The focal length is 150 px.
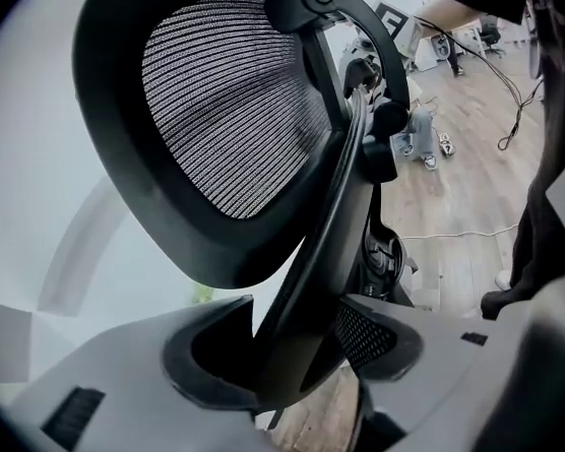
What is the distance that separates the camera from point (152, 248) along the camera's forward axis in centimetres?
70.4

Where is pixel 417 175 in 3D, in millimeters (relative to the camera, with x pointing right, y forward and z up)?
(1180, 1023, 437)

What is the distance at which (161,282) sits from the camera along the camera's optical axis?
0.70 m

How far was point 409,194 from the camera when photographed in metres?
1.01

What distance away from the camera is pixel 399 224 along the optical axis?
966mm

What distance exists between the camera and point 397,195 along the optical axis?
3.555ft

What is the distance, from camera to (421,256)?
29.55 inches

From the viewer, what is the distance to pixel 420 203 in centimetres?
91.4

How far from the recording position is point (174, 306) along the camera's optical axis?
0.73 metres

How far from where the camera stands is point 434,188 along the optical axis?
86.4 centimetres

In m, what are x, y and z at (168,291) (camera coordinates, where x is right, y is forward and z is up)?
(-0.636, 0.723, -0.366)

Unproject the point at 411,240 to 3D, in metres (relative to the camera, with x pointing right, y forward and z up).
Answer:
(0.879, 0.856, -0.110)
